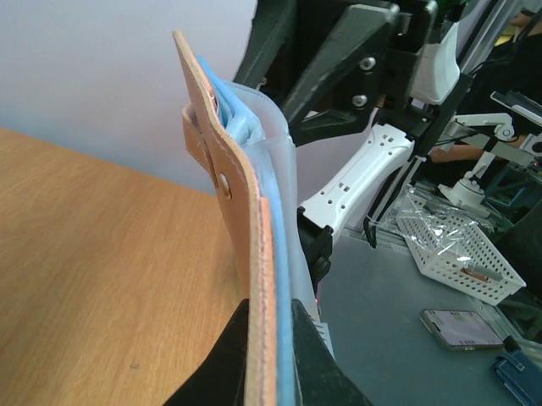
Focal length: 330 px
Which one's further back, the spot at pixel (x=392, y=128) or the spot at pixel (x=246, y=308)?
the spot at pixel (x=392, y=128)
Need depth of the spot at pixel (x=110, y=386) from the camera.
32.6 cm
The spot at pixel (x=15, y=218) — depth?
46.1 cm
